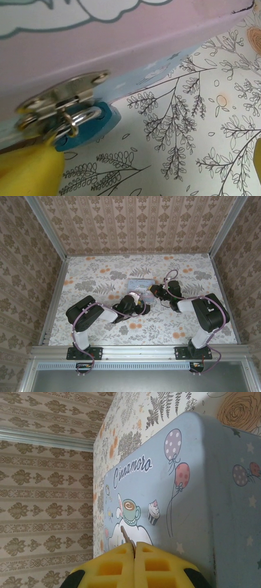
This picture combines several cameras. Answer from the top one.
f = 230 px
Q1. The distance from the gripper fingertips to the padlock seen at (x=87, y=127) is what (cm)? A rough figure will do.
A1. 3 centimetres.

